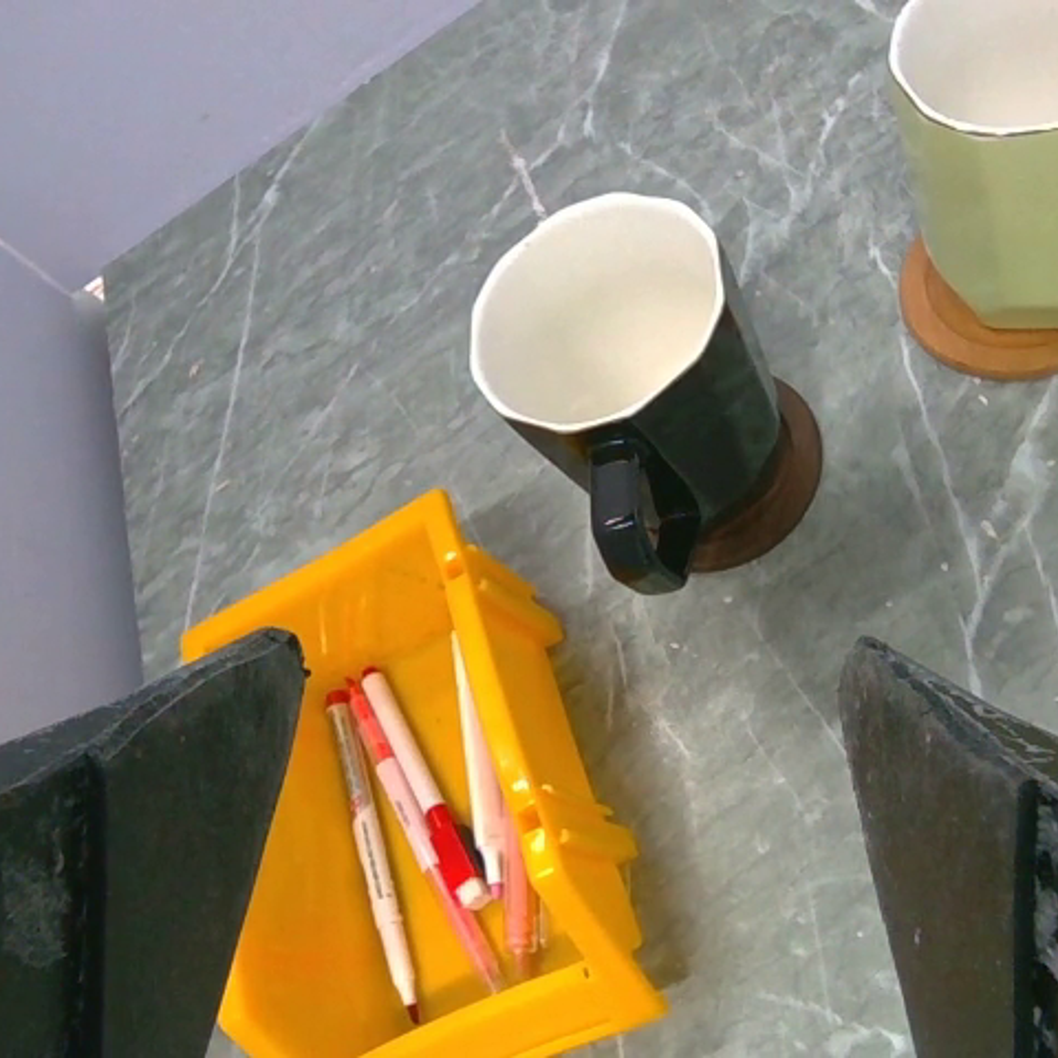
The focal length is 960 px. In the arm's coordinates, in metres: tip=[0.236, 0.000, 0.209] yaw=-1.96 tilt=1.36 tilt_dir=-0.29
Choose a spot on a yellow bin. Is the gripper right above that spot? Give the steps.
Yellow bin: pixel (408, 585)
Spot straight below the gripper: (825, 831)
Offset right in the picture ~ -0.140 m
Offset up in the picture ~ 0.090 m
Picture right, in the arm's axes = (cos(yaw), sin(yaw)) = (cos(-1.96), sin(-1.96)) = (-0.379, -0.925)
Picture up, in the arm's axes = (-sin(yaw), cos(yaw)) = (0.925, -0.379)
Move = offset right * picture right + offset up * picture up = -0.140 * (-0.379, -0.925) + 0.090 * (0.925, -0.379) = (0.136, 0.095) m
New position = tip + move = (0.236, 0.000) + (0.136, 0.095) = (0.372, 0.095) m
Length of the move = sqrt(0.136**2 + 0.095**2) = 0.166 m
Lined up (within 0.02 m)? 0.166 >= 0.02, so no
